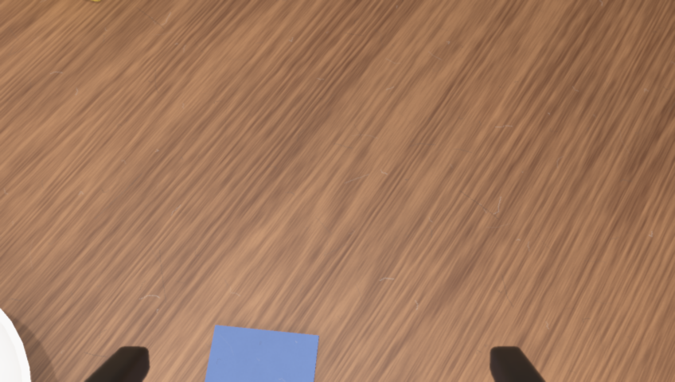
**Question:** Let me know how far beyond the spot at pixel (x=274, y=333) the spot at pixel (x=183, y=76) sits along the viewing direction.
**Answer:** 2.3 in

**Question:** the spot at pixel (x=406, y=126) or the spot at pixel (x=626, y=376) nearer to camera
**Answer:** the spot at pixel (x=626, y=376)

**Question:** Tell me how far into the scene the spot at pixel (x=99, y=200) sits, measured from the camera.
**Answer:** 11.5 in

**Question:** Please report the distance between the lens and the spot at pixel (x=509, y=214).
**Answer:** 11.4 in

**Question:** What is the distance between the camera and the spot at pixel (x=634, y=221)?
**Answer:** 11.3 in

